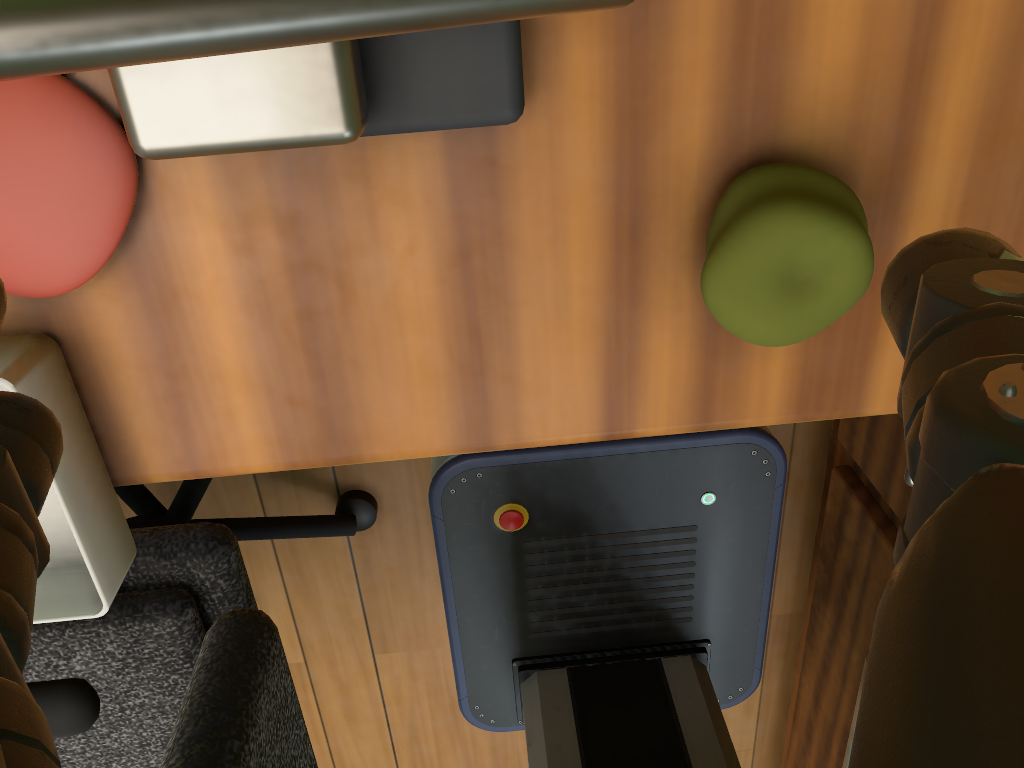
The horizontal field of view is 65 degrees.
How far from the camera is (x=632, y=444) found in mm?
1051

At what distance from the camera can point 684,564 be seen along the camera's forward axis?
1155 mm

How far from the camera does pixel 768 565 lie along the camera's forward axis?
1.170 m

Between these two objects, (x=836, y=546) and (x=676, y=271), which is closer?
(x=676, y=271)

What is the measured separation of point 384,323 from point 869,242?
9.19 inches

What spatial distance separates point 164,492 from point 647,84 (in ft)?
3.979

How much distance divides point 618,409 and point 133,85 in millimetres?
281

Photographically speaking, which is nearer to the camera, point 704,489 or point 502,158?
point 502,158

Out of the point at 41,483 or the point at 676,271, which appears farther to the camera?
the point at 676,271

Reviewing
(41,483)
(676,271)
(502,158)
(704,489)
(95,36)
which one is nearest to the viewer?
(41,483)

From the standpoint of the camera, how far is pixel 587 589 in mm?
1168

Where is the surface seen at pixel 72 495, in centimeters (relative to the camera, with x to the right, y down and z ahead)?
(-22.1, 5.6, 40.7)

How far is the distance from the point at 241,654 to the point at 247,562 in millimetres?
750

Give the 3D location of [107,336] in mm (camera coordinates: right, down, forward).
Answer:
(-205, -24, 411)

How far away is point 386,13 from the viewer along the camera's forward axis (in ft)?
0.758

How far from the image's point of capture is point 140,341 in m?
0.413

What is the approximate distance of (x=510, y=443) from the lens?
0.460 metres

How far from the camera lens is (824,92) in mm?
375

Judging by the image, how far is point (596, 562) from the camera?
114.2 cm

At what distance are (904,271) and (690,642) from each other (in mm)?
1176

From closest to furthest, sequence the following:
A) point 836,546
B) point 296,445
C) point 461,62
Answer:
1. point 461,62
2. point 296,445
3. point 836,546

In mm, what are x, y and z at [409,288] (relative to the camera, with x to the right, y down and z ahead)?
(-52, -48, 409)

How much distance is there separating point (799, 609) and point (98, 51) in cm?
161.7
